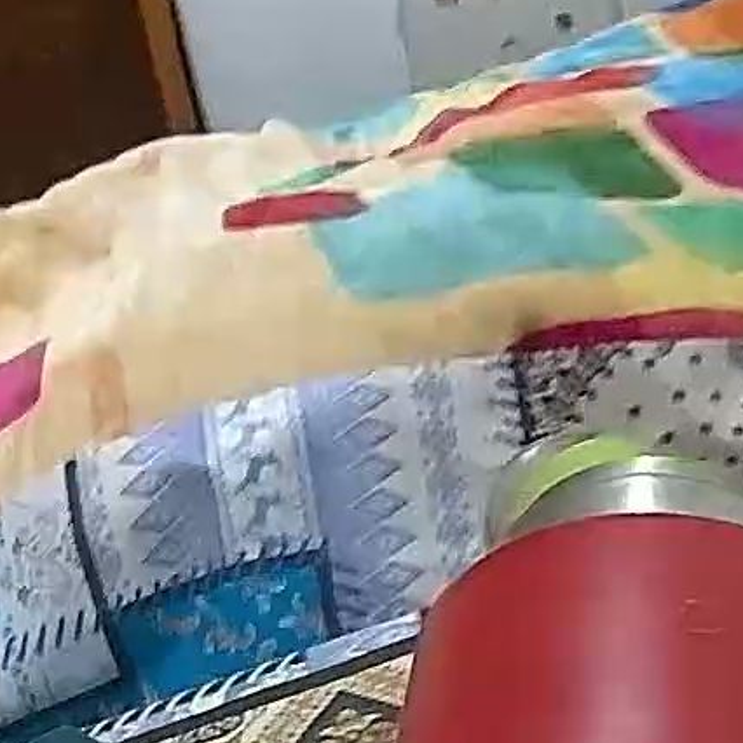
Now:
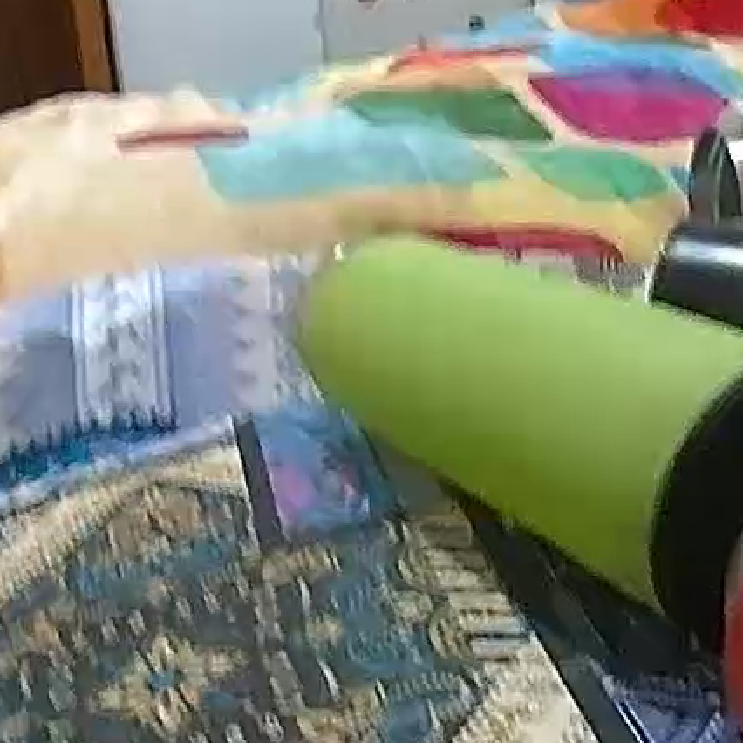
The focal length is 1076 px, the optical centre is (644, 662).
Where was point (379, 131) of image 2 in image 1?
[506, 199]
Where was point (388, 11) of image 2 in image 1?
[471, 11]
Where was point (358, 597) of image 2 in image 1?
out of view
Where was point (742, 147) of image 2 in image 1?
out of view
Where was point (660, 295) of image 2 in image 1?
out of view
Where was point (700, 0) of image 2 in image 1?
out of view
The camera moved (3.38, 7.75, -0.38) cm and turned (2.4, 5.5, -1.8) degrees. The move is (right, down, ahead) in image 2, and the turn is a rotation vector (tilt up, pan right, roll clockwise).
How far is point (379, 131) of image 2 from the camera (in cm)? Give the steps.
Same point in image 1: (506, 199)
Lens distortion: too large to triangulate
Depth ~ 60.2 cm
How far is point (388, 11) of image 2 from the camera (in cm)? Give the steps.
Same point in image 1: (471, 11)
Lens distortion: too large to triangulate
Depth ~ 147.2 cm
